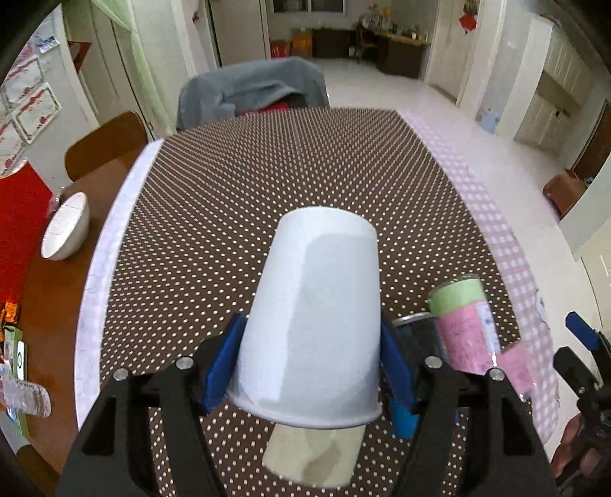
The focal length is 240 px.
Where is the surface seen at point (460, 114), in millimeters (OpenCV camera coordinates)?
(1944, -1799, 2107)

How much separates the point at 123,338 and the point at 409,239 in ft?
1.395

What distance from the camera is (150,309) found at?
260 mm

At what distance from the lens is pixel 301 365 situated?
0.241 ft

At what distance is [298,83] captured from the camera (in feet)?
2.002

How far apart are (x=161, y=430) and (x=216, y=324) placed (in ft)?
0.535

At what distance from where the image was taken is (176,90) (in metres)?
1.450

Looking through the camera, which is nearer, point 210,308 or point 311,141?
point 210,308

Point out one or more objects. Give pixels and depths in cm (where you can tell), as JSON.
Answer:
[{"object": "white bowl", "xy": [65, 231]}, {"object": "grey-draped chair", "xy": [252, 92], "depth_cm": 61.1}, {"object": "white paper cup", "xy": [317, 317], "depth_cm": 8.1}, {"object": "brown dotted tablecloth", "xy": [267, 184], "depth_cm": 36.3}]

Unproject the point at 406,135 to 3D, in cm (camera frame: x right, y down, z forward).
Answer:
(22.1, -26.8, 44.2)

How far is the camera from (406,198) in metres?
0.342

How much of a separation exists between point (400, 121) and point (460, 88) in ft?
10.950

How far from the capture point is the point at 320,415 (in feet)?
0.221

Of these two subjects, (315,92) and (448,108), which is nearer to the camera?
(315,92)

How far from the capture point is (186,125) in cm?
62.5

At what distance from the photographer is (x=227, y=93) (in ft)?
1.965

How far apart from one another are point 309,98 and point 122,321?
0.767 metres

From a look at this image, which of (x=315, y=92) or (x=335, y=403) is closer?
(x=335, y=403)
